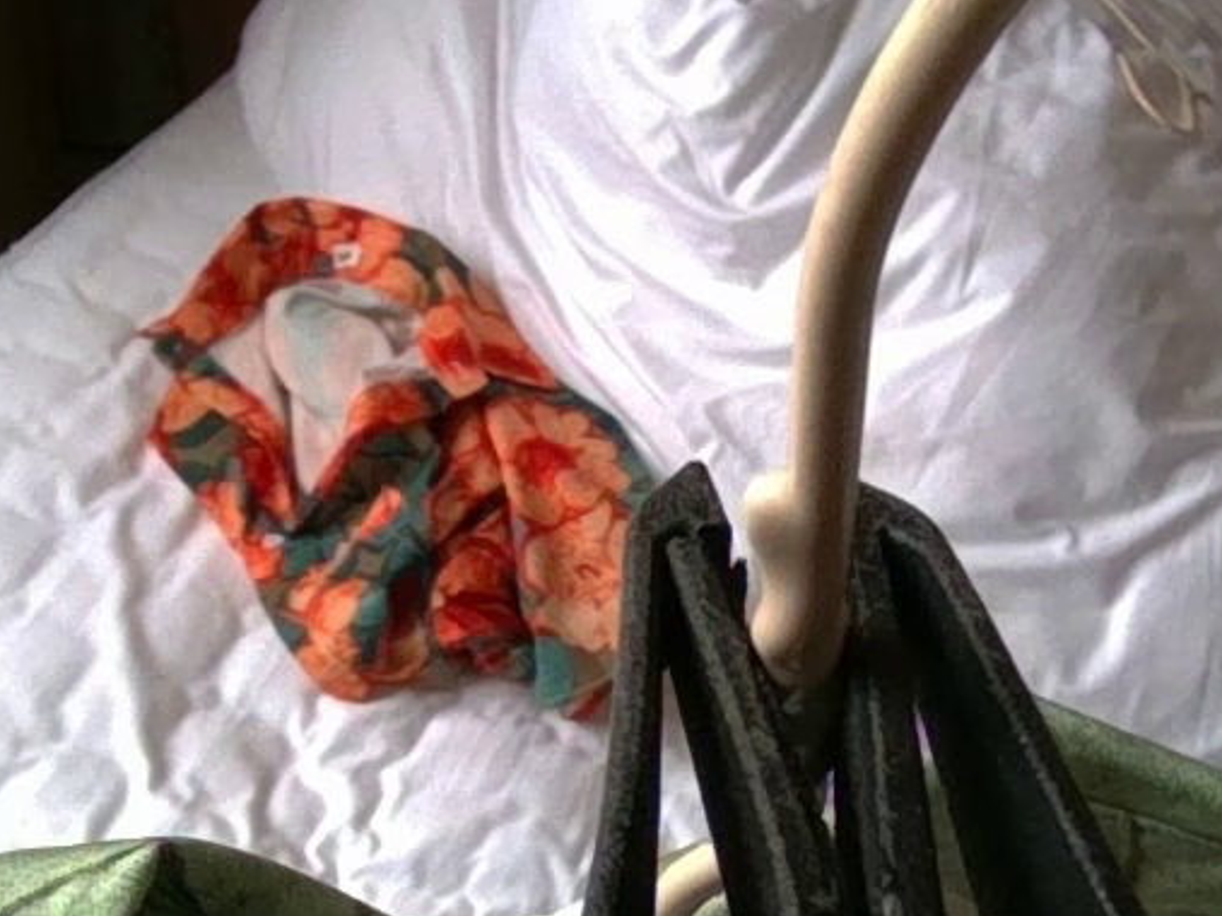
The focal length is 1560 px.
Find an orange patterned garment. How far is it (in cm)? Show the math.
Position in the image: (418, 485)
Edges: (266, 607), (534, 358)
Apparent span = sqrt((534 - 266)**2 + (607 - 358)**2) = 366 px
True span ~ 22.4 cm
Distance from the camera = focal length * true span / apparent span = 1560 * 22.4 / 366 = 95.5 cm
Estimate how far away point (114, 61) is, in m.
1.95
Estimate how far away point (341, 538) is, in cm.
91.9
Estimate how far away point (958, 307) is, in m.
0.86
